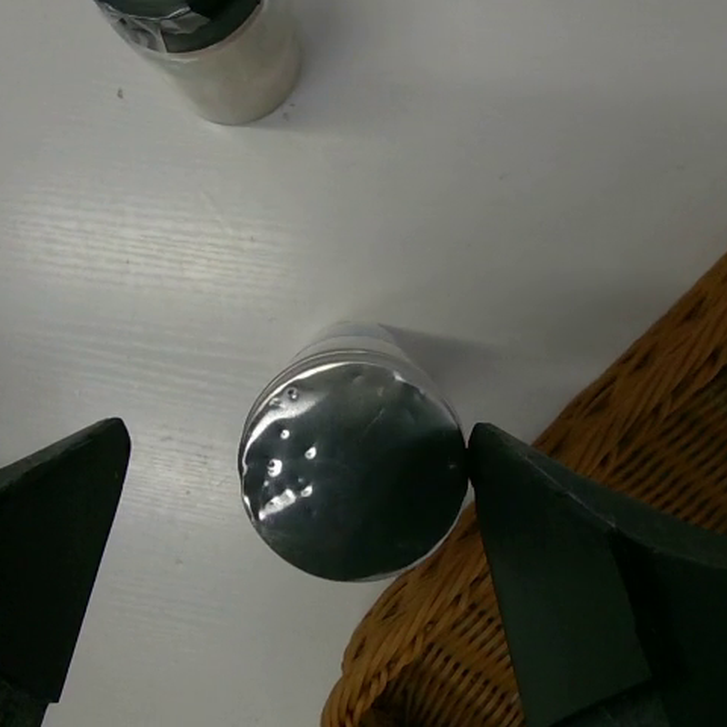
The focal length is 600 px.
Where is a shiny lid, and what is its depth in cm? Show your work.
Location: (353, 455)
Edges: (242, 479), (465, 456)
Apparent size = sqrt((465 - 242)**2 + (479 - 456)**2) = 224 px
True size ~ 5.3 cm
Distance = focal length * true size / apparent size = 600 * 5.3 / 224 = 14.2 cm
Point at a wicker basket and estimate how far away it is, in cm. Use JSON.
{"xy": [683, 424], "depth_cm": 27.3}
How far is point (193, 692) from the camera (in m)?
0.316
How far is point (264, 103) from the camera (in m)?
0.260
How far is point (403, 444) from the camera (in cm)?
13.7
